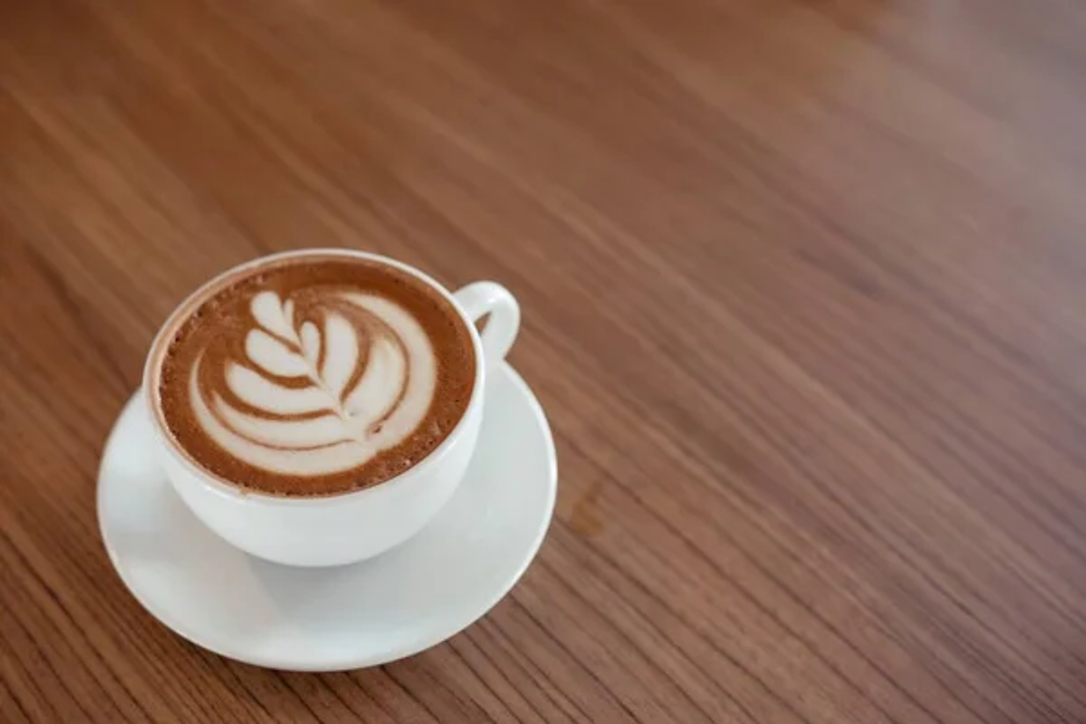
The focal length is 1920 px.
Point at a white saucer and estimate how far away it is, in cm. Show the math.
Position in the image: (333, 596)
Opposite edges: (123, 578), (543, 531)
Span in pixels = sqrt((543 - 123)^2 + (578 - 531)^2) = 423 px
True span ≈ 13.5 cm
Depth = focal length * true span / span in pixels = 1920 * 13.5 / 423 = 61.3 cm
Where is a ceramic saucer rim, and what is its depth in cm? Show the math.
Position in the image: (341, 661)
Opposite edges: (131, 592), (547, 531)
Span in pixels = sqrt((547 - 131)^2 + (592 - 531)^2) = 420 px
True span ≈ 13.1 cm
Depth = focal length * true span / span in pixels = 1920 * 13.1 / 420 = 59.9 cm
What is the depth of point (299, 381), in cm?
60.5
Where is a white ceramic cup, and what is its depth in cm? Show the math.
Position in the image: (357, 507)
Opposite edges: (205, 522), (516, 330)
Span in pixels = sqrt((516 - 205)^2 + (522 - 330)^2) = 365 px
True span ≈ 11.2 cm
Depth = focal length * true span / span in pixels = 1920 * 11.2 / 365 = 58.9 cm
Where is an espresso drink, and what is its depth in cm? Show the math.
Position in the image: (315, 375)
Opposite edges: (160, 393), (471, 357)
Span in pixels = sqrt((471 - 160)^2 + (393 - 357)^2) = 313 px
True span ≈ 9.9 cm
Depth = focal length * true span / span in pixels = 1920 * 9.9 / 313 = 60.7 cm
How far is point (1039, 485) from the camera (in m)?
0.660
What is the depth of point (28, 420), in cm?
66.0
